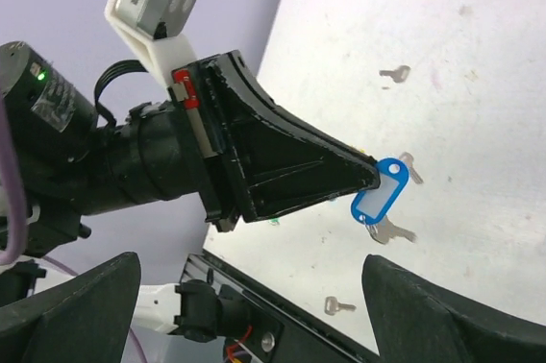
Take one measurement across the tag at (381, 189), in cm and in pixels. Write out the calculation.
Physical size ≈ 4.8 cm
Edges: (359, 222), (400, 161)
Size in the image = sqrt((400 - 359)^2 + (222 - 161)^2) = 73 px
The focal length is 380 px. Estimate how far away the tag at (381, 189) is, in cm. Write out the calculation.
Depth = focal length * physical size / size in the image = 380 * 4.8 / 73 = 25.0 cm
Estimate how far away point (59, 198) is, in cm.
24.5
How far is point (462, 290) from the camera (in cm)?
38.7
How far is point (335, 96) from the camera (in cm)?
62.7
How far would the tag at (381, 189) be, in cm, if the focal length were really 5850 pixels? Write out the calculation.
Depth = focal length * physical size / size in the image = 5850 * 4.8 / 73 = 384.7 cm
